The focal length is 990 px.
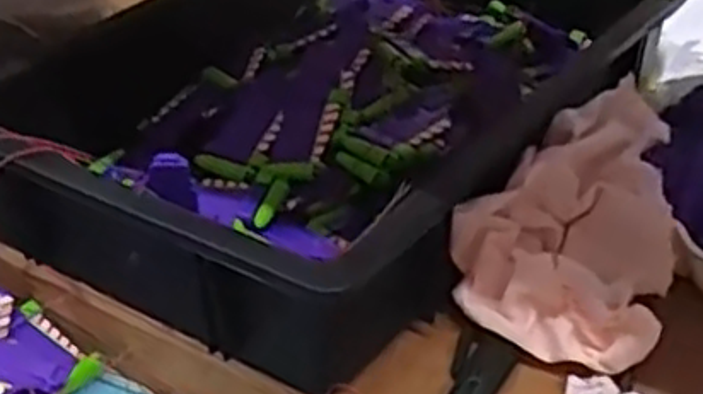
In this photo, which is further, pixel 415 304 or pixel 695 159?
pixel 695 159

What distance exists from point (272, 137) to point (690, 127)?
257 mm

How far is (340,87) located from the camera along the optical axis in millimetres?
670

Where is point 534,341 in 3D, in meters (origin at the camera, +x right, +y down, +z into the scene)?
(0.094, 0.075, 0.516)

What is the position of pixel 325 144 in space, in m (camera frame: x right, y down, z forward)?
(-0.017, -0.034, 0.637)

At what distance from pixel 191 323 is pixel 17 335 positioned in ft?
0.474

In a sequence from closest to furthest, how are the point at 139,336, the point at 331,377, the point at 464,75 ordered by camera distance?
the point at 331,377 < the point at 139,336 < the point at 464,75

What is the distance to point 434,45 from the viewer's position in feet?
2.393

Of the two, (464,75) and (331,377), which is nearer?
(331,377)

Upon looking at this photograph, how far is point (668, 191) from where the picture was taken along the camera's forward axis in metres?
0.542

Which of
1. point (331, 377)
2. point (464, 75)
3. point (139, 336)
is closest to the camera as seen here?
point (331, 377)

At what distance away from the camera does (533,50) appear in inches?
29.00

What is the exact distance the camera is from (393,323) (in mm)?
517

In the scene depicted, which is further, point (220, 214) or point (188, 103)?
point (188, 103)

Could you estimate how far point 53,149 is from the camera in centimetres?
52.9

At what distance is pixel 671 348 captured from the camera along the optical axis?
57.6cm

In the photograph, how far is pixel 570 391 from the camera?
503 mm

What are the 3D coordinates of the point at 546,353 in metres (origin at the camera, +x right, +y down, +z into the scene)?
(0.100, 0.081, 0.513)

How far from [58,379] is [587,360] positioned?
294 millimetres

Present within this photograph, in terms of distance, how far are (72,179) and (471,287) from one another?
0.719 ft

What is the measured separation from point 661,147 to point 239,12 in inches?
13.19

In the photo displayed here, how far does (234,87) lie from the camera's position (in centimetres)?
70.6

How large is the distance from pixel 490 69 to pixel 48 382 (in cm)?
38.0
